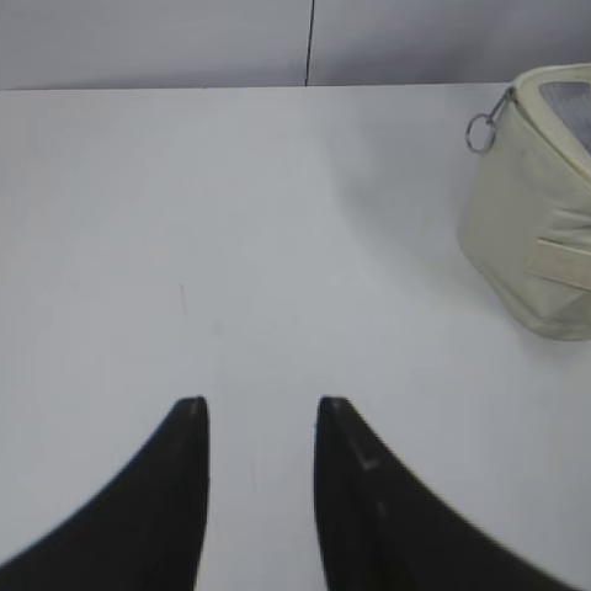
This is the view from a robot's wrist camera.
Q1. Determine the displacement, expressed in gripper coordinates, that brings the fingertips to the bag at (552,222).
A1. 0.201 m to the right; 0.041 m down; 0.297 m forward

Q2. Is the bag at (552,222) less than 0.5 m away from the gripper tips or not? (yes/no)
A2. yes

